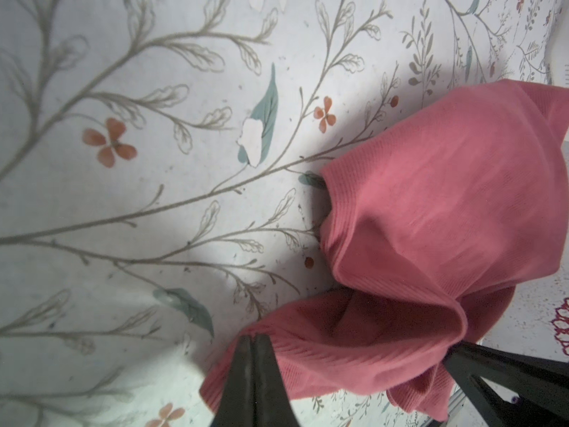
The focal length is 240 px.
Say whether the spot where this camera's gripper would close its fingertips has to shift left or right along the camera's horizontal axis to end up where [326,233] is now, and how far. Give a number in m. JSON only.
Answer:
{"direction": "right", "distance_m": 0.031}

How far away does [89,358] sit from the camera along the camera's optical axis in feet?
0.229

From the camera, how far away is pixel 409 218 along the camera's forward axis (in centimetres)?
16.4

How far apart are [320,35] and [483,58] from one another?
0.188 meters

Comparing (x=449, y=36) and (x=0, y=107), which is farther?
(x=449, y=36)

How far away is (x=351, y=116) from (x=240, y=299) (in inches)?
3.89

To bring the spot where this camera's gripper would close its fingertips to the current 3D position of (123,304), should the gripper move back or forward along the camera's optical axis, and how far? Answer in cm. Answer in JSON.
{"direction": "back", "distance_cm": 2.1}

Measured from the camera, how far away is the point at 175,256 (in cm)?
8.1

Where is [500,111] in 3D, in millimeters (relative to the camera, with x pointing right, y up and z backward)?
(124, 55, -155)

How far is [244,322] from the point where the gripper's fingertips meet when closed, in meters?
0.018

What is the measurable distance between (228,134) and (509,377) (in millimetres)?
232

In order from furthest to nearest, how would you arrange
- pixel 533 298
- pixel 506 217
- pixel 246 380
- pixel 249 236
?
pixel 533 298
pixel 506 217
pixel 249 236
pixel 246 380

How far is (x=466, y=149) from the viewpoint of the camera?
5.99 inches

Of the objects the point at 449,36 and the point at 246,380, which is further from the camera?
the point at 449,36

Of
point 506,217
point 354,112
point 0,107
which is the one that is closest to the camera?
point 0,107

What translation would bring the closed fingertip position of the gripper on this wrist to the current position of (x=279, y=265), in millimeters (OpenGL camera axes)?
(9, 26, -23)

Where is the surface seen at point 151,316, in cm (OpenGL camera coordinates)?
(-4.7, -3.4, -8.0)

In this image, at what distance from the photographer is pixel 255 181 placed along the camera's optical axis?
96 millimetres

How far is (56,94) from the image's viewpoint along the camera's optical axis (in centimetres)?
5.2

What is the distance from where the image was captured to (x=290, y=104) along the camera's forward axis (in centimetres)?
9.8

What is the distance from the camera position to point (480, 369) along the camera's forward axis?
18.7cm

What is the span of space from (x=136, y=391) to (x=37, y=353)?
3.7 centimetres

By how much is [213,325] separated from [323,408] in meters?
0.137

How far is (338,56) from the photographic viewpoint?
10.9cm

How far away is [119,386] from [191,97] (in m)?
0.097

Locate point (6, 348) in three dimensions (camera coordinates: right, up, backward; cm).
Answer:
(-7.5, -3.5, -5.6)

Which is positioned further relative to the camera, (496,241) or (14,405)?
(496,241)
